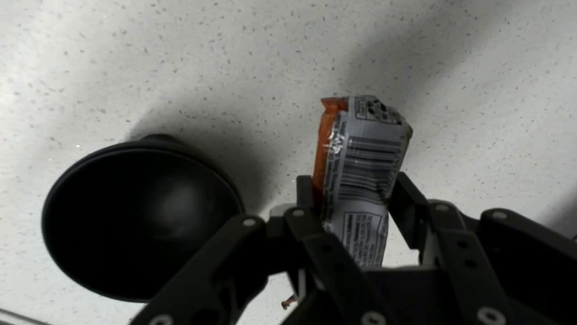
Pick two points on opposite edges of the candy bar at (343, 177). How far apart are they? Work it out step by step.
True size ≈ 3.7 cm
Edge pixels: (312, 174), (394, 184)
Size in the image = √((394 - 312)² + (184 - 174)²) = 83 px
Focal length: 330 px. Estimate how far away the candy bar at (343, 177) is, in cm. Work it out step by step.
Depth = focal length × true size / size in the image = 330 × 3.7 / 83 = 14.7 cm
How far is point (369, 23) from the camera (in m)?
0.247
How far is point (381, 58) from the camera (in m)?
0.260
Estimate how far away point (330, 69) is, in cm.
25.6
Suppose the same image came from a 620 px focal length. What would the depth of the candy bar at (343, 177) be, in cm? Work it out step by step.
Depth = focal length × true size / size in the image = 620 × 3.7 / 83 = 27.6 cm
